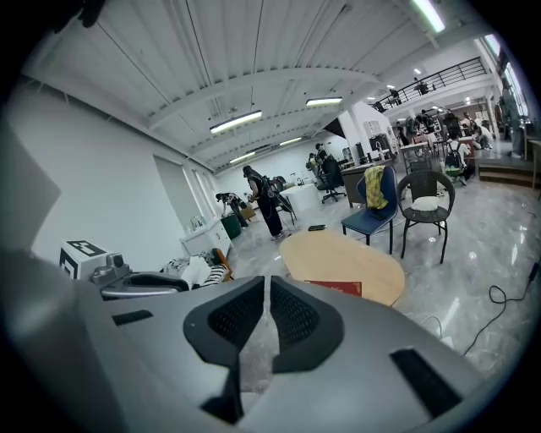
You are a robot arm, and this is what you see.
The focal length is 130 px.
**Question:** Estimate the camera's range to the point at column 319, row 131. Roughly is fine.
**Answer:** about 488 cm

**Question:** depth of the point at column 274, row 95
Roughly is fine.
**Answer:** about 229 cm

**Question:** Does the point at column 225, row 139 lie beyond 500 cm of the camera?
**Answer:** no

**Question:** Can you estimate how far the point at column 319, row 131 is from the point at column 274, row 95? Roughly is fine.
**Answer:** about 346 cm

